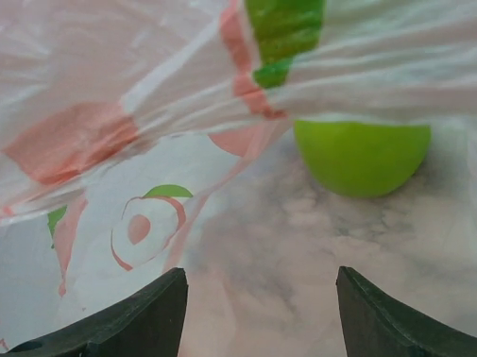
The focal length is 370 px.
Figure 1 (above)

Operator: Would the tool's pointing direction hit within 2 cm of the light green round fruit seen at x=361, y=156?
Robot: No.
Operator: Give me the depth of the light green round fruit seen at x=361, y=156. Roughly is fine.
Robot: 20 cm.
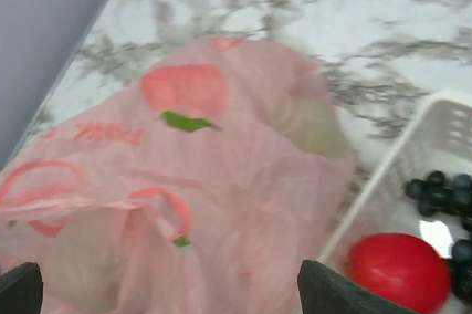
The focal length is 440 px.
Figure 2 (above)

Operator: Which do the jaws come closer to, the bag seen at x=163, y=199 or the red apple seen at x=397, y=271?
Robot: The bag.
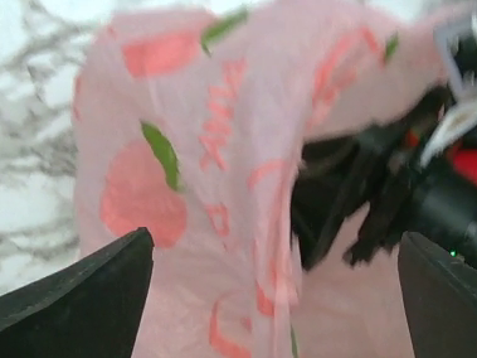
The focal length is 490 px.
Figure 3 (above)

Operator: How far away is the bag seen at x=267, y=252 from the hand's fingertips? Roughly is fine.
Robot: 7 cm.
